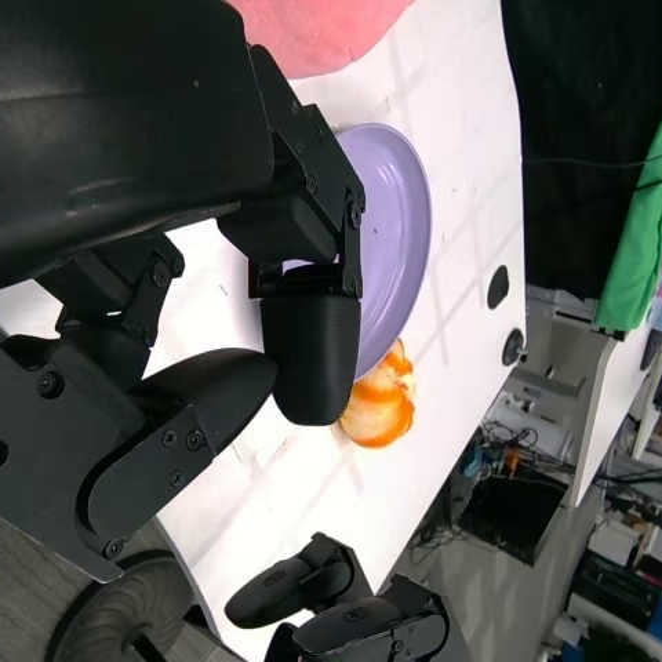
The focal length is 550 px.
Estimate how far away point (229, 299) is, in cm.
34.9
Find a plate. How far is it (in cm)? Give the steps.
Position in the image: (393, 228)
Opposite edges: (379, 124), (396, 338)
Size in pixels = √((396 - 379)² + (338 - 124)²) = 215 px
True size ≈ 17.6 cm
Depth = focal length × true size / size in pixels = 550 × 17.6 / 215 = 45.0 cm
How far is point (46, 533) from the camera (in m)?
0.079
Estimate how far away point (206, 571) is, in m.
0.408
